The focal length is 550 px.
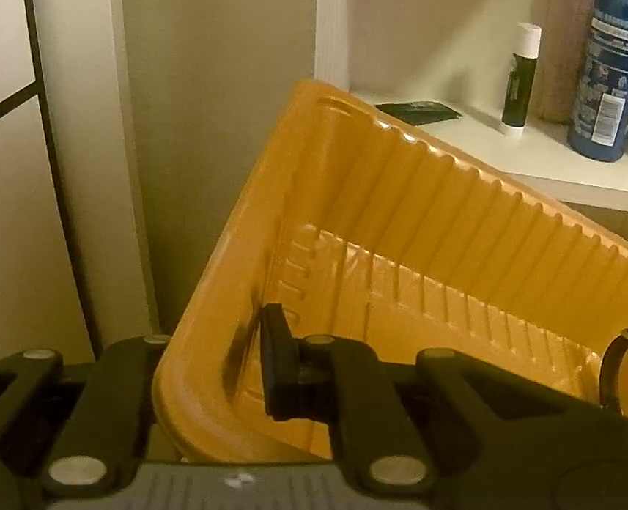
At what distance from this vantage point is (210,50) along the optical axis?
0.37 m

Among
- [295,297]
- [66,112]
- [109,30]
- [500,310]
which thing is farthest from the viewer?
[66,112]

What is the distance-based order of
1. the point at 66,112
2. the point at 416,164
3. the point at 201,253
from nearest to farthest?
the point at 416,164 < the point at 66,112 < the point at 201,253

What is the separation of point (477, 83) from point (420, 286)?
0.535 ft

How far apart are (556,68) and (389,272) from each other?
0.19 meters

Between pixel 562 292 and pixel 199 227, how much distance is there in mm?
308

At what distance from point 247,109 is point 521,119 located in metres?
0.20

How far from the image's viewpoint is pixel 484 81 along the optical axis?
0.35m

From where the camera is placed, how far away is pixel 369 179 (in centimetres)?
26.0

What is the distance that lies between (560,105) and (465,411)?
12.71 inches

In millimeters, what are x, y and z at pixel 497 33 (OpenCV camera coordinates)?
(126, -142, 329)

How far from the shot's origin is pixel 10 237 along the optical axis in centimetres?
34.5

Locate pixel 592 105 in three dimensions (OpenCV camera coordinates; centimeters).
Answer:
(17.1, -8.3, 29.2)

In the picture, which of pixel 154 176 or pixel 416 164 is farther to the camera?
pixel 154 176

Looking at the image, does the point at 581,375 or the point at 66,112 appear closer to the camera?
the point at 581,375

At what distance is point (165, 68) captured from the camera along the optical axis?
0.38 metres

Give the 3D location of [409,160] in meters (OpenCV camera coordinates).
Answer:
(0.046, -0.044, 0.256)

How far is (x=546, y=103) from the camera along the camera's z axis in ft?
1.11

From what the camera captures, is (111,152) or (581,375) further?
(111,152)

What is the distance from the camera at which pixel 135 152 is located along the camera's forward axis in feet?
1.40

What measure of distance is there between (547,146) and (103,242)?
34.9 centimetres

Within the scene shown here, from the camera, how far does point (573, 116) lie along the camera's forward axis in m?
0.31

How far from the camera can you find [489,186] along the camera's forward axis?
259 mm
